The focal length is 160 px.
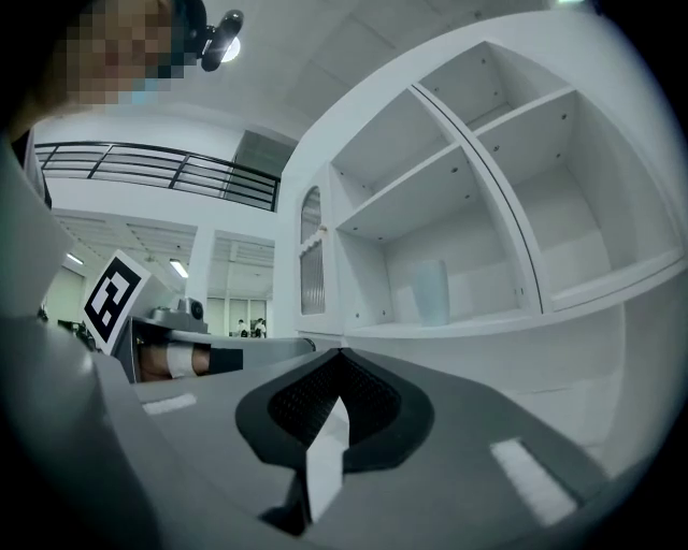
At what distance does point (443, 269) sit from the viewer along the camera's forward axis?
0.923 ft

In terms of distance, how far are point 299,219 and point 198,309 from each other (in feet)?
2.183

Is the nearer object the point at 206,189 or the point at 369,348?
the point at 369,348

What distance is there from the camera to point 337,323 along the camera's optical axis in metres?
0.431

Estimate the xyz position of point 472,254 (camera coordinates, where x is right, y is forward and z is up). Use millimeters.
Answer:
(360, 386, 55)

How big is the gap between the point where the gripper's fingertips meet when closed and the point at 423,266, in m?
0.246

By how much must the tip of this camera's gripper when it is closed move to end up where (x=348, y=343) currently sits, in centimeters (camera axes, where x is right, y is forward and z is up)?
(2.0, 30.8, -13.3)

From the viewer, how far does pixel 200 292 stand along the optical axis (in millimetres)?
1413

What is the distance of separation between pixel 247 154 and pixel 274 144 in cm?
65.3

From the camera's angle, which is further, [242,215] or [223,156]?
[223,156]

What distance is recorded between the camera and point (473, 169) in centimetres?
23.2

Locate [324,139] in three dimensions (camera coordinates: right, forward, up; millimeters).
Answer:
(-185, 1258, 1258)

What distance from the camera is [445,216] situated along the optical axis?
0.449 meters

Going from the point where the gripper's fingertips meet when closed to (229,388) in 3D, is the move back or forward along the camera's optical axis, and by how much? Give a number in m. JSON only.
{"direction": "back", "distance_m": 0.052}

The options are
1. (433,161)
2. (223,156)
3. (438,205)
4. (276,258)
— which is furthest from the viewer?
(223,156)

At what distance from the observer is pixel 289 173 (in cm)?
196.7

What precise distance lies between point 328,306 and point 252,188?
8.896 feet

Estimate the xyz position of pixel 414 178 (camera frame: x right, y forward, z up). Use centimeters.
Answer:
(15.2, 30.6, 20.5)

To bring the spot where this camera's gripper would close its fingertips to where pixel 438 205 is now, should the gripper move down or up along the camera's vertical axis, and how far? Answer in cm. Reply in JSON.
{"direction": "up", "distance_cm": 24.3}

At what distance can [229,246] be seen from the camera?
214.5 cm

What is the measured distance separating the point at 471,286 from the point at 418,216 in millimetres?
252

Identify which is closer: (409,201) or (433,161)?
(433,161)

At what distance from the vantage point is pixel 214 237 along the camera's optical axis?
63.90 inches

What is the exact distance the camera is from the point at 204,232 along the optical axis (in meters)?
1.521

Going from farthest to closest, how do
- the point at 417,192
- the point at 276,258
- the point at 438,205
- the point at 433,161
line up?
the point at 276,258 > the point at 438,205 > the point at 417,192 > the point at 433,161

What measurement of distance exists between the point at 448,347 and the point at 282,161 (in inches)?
176.40

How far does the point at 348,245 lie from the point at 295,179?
167.9cm
